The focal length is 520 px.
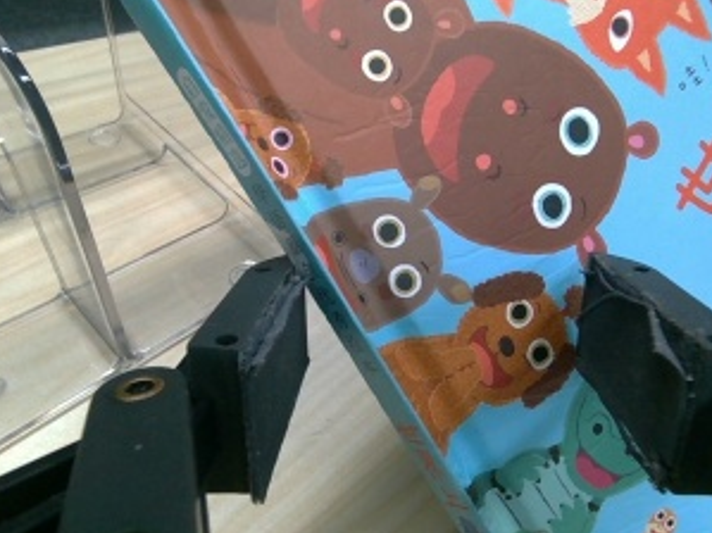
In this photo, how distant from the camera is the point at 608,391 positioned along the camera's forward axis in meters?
0.085

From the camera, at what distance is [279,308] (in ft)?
0.275

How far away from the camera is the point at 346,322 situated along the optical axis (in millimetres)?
102

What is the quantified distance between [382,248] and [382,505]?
0.121 m

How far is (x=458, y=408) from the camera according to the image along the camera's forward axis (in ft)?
0.368

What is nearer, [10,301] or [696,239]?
[696,239]

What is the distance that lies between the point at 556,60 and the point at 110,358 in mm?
191

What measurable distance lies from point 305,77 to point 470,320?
0.180 ft

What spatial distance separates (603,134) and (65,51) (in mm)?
357

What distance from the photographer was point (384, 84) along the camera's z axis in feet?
0.297

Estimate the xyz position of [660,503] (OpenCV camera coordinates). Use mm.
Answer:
(73, 57, 117)

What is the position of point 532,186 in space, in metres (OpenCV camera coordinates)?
(0.034, -0.015, 0.096)

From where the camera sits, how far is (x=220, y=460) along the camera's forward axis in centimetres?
7.3

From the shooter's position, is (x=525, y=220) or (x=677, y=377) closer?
(x=677, y=377)

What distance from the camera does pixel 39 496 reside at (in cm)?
5.9

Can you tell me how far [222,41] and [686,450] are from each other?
0.092 metres

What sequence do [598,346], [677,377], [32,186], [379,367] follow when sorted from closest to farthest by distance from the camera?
[677,377]
[598,346]
[379,367]
[32,186]

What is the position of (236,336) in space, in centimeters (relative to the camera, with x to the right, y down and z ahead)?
(-1.6, 1.0, 7.2)

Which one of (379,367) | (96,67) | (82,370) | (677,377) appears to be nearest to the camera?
(677,377)

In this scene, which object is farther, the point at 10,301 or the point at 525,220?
the point at 10,301

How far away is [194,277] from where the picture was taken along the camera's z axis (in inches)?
9.48

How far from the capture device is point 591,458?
117 millimetres

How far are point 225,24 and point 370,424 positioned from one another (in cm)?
16.2
